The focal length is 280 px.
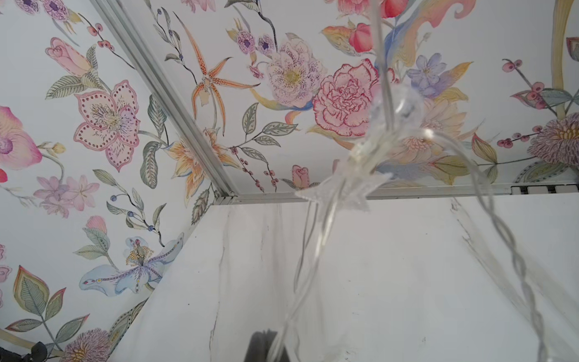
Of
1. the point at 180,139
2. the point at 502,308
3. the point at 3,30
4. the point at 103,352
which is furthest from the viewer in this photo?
the point at 180,139

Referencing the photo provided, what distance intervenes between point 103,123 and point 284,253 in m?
0.439

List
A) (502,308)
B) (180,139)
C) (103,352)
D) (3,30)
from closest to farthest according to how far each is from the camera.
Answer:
(502,308) < (3,30) < (103,352) < (180,139)

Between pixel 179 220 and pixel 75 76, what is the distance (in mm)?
356

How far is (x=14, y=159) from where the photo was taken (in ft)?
1.376

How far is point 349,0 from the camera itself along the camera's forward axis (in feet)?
1.375

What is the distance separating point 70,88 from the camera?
1.627 feet

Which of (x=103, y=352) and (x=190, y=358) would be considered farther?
(x=103, y=352)

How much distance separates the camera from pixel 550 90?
40.8cm

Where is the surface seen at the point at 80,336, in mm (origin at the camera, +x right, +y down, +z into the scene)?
(-390, 272, 476)

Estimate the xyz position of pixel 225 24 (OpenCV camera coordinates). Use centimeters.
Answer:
(-11.9, -26.5, 50.8)

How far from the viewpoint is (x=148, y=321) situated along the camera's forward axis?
1.696ft

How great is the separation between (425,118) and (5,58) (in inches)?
27.33

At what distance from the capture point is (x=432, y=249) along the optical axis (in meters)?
0.416

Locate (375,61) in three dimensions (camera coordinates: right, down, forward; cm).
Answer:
(13.3, -17.6, 46.0)

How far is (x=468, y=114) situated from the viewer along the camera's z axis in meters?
0.462

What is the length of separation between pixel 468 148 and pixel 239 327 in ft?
1.554

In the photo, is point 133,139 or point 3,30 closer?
point 3,30

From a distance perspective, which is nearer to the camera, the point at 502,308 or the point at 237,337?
the point at 502,308

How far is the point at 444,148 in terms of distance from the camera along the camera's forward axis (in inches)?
20.07

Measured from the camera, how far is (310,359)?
0.365 m

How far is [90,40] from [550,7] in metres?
0.726
